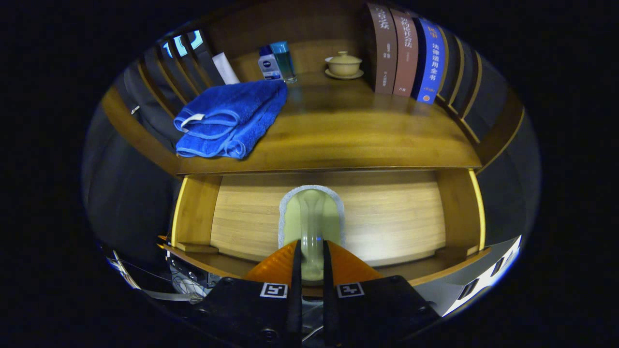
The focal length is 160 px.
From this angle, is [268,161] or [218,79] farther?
[218,79]

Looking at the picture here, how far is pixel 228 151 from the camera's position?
19.0cm

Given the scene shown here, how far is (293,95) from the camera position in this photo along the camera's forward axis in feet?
0.89

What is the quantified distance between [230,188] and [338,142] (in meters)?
0.27

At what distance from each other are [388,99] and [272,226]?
34.8cm

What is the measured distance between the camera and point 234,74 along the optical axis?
0.890ft

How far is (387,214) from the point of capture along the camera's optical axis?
0.26 m

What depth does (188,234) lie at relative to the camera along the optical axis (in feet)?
0.70

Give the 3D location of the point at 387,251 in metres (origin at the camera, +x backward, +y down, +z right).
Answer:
(-0.231, 0.143, 0.130)

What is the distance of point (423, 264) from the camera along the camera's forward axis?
0.18m

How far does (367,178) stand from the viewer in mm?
288

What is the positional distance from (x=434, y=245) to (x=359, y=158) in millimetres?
252

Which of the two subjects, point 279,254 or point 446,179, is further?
point 446,179

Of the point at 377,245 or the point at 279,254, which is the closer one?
the point at 279,254

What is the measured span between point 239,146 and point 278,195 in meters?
0.15

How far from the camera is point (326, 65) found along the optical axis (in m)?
0.30

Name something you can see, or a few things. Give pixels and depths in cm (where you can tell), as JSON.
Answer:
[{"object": "countertop", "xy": [357, 136], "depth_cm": 19.7}, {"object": "pale green brush", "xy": [312, 215]}, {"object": "saucer", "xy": [344, 77], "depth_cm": 27.0}, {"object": "folded blue towel", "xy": [229, 118], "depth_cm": 18.4}, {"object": "wooden drawer", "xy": [396, 217], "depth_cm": 25.1}]

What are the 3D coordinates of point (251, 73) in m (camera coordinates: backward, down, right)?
(-0.323, -0.350, -0.178)
